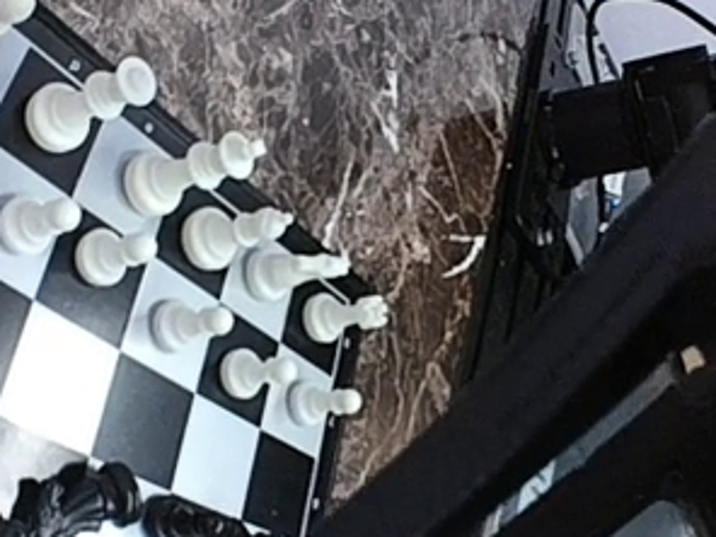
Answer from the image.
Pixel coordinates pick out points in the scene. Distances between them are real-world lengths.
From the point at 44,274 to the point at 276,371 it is 8.0 cm.
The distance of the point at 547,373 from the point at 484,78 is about 44.4 cm.
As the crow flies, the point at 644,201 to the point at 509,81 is 47.3 cm.
